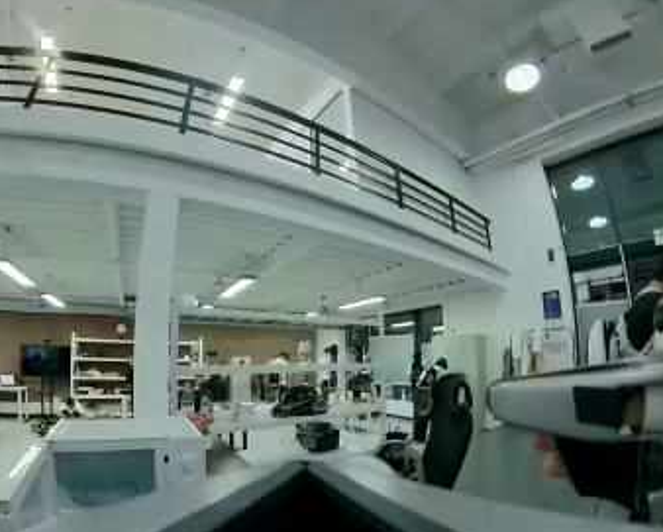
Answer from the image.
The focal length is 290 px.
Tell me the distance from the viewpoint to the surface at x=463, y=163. 561.0 centimeters or so.
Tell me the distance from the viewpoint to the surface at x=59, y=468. 45.4 centimeters or so.
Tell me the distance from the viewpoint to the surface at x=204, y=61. 395.6 centimeters or so.
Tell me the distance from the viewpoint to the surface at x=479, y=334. 495.9 centimeters or so.
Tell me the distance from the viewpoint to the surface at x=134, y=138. 167.8 centimeters or so.
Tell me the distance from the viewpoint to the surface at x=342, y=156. 326.4 centimeters or so.
